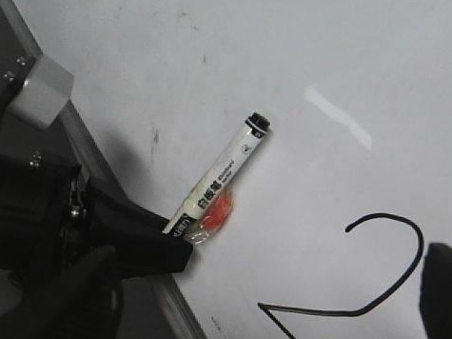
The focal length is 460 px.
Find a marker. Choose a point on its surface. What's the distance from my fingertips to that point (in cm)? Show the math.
Where the fingertips would meet: at (279, 278), depth ≈ 11.7 cm
Marker: at (255, 129), depth ≈ 30.0 cm
Forward = object depth - fingertip depth = 30.0 - 11.7 = 18.3 cm
Right of the fingertips ≈ -1.5 cm
Down from the fingertips ≈ -4.7 cm
Distance = √(forward² + right² + down²) = √(18.3² + (-1.5)² + (-4.7)²) = 19.0 cm
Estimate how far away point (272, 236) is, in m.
0.291
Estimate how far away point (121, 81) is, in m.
0.416
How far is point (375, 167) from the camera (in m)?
0.258
